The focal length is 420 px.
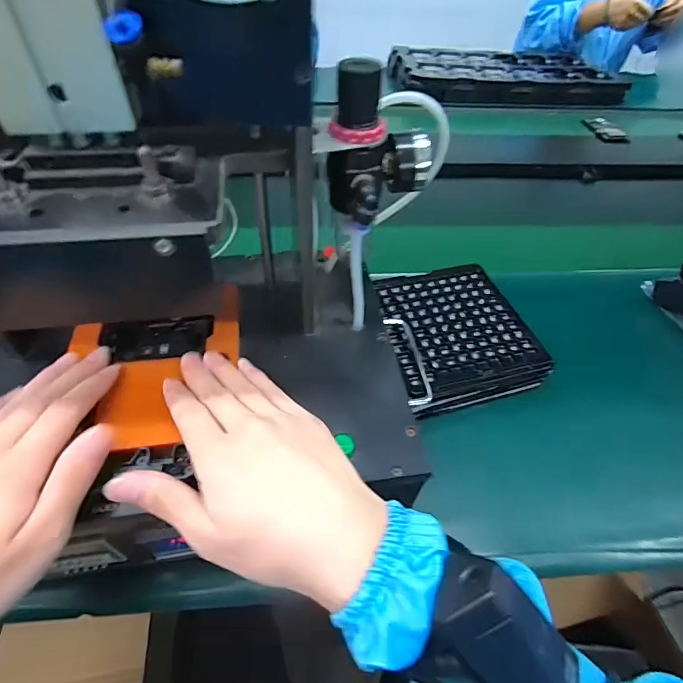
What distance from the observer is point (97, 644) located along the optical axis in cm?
55.4

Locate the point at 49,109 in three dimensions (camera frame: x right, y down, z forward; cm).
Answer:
(-12.6, -10.0, 18.3)

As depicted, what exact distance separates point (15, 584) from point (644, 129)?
1.629 meters

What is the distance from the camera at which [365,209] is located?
0.887ft

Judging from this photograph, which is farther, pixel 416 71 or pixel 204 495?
pixel 416 71

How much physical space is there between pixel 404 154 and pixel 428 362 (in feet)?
0.681

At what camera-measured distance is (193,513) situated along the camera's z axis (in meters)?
0.210

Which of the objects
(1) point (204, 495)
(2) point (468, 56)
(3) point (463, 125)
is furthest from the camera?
(2) point (468, 56)

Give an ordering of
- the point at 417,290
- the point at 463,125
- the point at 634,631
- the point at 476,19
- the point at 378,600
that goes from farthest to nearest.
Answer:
the point at 476,19 → the point at 463,125 → the point at 634,631 → the point at 417,290 → the point at 378,600

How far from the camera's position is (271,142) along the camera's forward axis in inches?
10.00

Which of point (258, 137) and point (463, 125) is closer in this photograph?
point (258, 137)

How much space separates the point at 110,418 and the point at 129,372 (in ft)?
0.128

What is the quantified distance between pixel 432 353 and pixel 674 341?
12.73 inches

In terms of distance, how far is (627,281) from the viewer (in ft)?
1.843

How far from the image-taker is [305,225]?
0.876 ft

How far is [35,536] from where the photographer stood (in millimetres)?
210

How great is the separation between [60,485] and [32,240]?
0.125 meters

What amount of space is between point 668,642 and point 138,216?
0.940 metres

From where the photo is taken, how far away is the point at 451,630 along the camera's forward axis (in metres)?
0.166

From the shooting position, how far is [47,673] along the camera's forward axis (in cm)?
50.7

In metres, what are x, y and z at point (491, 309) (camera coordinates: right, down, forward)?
(0.168, -0.036, 0.475)

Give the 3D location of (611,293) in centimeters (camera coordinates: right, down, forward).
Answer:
(36.7, -6.6, 57.5)

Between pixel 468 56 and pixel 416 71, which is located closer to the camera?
pixel 416 71
